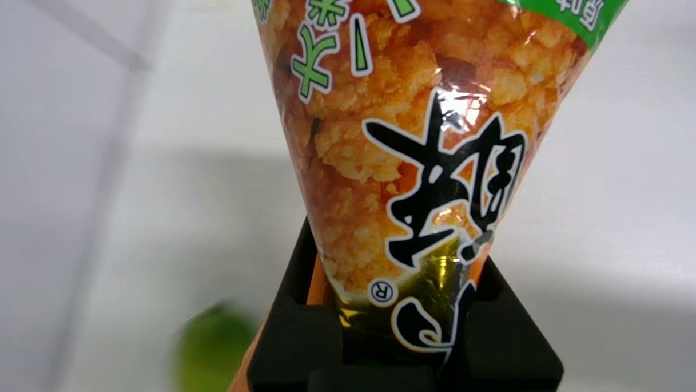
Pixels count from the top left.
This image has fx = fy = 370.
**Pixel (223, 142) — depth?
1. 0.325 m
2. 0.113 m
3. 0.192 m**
1

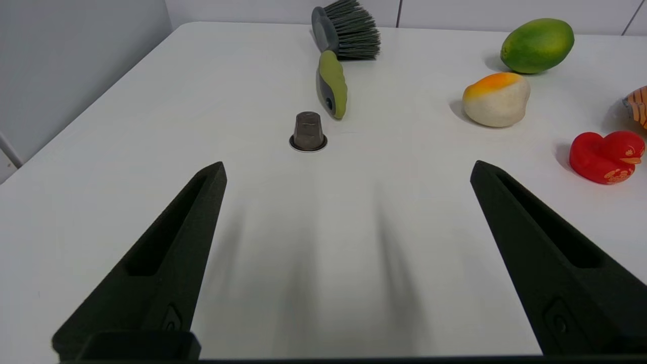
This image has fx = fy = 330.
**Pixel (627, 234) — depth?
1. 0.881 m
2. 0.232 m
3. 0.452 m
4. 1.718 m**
2

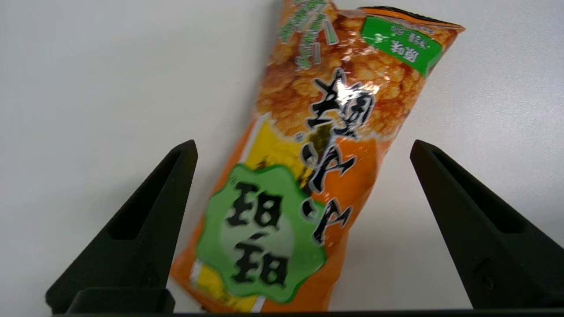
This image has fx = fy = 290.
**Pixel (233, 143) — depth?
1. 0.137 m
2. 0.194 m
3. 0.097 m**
2

